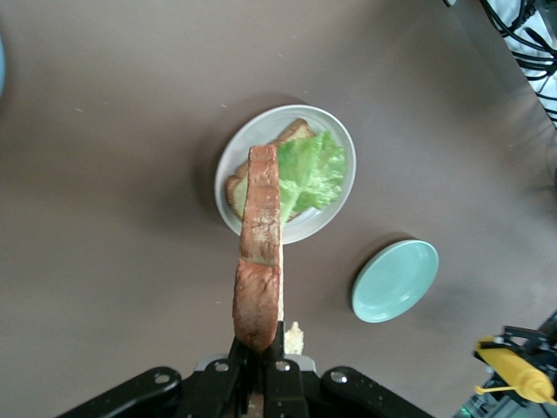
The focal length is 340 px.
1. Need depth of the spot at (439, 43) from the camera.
463 mm
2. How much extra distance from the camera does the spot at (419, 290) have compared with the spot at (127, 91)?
379 mm
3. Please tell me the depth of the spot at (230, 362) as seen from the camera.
119 mm
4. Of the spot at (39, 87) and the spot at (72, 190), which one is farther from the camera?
the spot at (72, 190)
